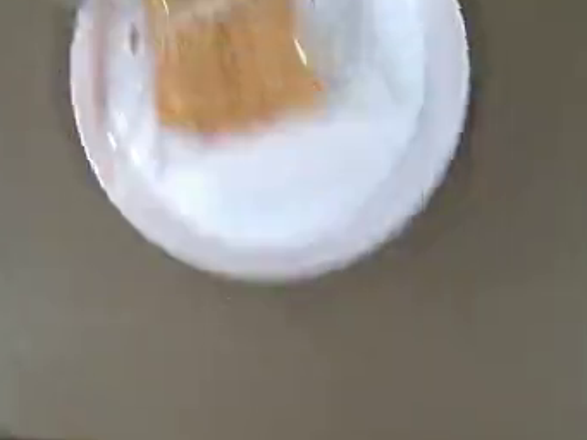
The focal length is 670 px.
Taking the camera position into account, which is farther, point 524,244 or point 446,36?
point 524,244

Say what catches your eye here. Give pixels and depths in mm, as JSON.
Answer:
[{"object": "white plate", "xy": [369, 184], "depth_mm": 329}]

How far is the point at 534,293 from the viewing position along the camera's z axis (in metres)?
0.34

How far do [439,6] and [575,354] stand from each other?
183mm

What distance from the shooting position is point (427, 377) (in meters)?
0.34

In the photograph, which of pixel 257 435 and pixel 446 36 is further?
pixel 257 435

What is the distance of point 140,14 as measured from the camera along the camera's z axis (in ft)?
1.07

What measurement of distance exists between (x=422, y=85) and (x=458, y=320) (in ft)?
0.39

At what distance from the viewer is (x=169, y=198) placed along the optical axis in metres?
0.33

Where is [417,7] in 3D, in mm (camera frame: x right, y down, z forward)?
(56, -97, 321)

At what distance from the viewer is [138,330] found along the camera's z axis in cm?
34.2

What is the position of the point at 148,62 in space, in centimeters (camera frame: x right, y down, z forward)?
(-7.1, -7.7, 32.8)

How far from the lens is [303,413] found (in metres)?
0.34

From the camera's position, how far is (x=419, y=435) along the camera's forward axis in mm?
346

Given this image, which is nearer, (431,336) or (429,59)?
(429,59)

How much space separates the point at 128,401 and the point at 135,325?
0.04 metres

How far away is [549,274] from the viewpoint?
1.117 ft

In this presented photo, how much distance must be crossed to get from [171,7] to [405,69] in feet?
0.37
